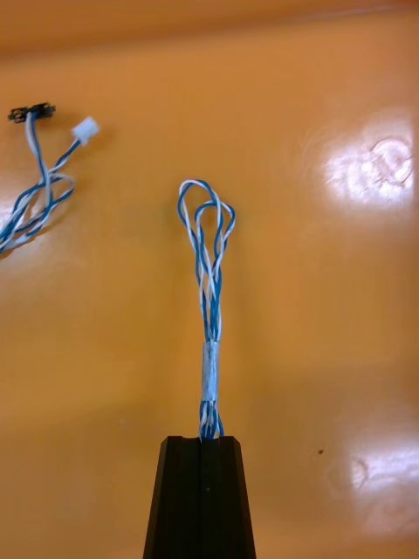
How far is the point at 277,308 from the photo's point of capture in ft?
0.455

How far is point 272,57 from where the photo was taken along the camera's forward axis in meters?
0.127

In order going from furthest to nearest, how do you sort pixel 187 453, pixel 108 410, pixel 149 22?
pixel 108 410 > pixel 149 22 > pixel 187 453

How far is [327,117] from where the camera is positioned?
13.1 cm

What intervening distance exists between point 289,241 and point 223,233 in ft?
0.087

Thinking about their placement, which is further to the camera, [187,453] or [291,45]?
[291,45]

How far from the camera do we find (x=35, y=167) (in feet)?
0.415

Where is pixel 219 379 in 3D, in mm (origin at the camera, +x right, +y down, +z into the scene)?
(7, 41, 141)

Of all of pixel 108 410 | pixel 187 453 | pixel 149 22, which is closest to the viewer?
pixel 187 453

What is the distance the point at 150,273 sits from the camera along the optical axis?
13.5 cm

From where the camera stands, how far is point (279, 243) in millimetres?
136

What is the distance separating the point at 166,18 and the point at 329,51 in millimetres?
61

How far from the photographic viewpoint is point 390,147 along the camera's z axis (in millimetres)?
133

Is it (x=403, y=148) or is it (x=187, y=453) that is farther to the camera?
(x=403, y=148)

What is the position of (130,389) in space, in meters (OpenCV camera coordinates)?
(-0.029, 0.045, 0.140)

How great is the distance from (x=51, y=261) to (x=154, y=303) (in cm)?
4.3

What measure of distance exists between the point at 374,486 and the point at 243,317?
0.321 ft

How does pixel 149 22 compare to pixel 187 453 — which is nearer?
pixel 187 453

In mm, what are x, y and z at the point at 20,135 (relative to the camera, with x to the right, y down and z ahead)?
(-66, -52, 125)

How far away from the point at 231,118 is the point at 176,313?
0.254ft

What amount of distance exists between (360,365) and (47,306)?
13.0 cm

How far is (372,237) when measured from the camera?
13.7cm

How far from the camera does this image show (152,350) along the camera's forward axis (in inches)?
5.45
